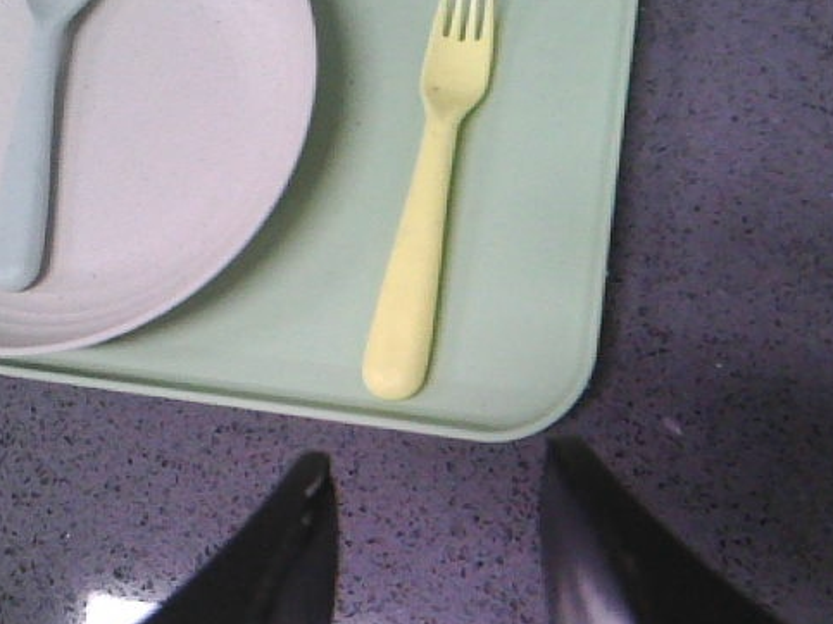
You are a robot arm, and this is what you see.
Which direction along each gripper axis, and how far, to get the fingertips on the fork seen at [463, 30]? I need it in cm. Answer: Right: 0.7 centimetres; up: 4.5 centimetres; forward: 23.8 centimetres
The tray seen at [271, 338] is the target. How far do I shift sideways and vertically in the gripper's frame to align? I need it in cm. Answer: Left: 6.2 centimetres; down: 5.6 centimetres
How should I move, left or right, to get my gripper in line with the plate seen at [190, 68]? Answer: Left
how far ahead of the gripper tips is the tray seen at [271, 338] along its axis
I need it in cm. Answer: 17.7 centimetres
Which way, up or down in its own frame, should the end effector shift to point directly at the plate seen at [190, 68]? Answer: Up
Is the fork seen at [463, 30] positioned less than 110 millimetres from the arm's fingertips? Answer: Nope
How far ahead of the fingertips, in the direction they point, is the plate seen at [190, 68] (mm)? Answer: 237 millimetres
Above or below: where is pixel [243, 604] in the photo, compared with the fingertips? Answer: Below
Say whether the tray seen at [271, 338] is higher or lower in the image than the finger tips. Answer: Higher
